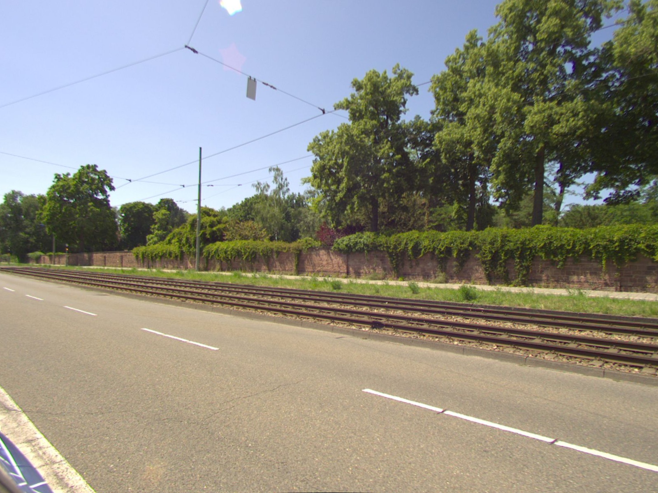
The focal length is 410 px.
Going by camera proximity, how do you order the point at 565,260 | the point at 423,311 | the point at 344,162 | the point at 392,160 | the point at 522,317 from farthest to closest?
the point at 344,162 > the point at 392,160 > the point at 565,260 > the point at 423,311 > the point at 522,317

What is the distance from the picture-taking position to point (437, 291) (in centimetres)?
1506

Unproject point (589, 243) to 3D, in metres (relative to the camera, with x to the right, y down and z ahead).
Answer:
(11.44, -0.11, 18.00)

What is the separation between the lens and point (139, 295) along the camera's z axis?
16335 millimetres

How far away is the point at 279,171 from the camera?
185 feet

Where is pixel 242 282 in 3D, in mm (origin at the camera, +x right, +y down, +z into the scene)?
(-4733, 1941, 22516)

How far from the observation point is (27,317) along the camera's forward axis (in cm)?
958

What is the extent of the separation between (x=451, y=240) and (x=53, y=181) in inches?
2898

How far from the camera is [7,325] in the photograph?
843 centimetres

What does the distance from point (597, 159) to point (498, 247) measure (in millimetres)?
7156

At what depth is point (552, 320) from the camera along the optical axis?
31.9 feet

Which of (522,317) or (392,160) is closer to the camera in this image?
(522,317)

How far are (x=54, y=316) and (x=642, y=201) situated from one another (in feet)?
205

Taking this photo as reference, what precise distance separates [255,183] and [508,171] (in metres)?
41.6

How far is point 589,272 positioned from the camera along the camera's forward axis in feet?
59.4

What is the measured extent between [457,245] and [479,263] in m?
1.44

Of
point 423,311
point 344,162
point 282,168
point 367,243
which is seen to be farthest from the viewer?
point 282,168

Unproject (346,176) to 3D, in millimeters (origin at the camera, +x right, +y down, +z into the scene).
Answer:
(1109, -4462, 26653)

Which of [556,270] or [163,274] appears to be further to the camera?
[163,274]

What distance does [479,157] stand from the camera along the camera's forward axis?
2672 centimetres

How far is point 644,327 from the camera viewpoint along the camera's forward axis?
8626 mm

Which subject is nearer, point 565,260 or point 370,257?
point 565,260

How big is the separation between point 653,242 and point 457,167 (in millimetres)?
14548
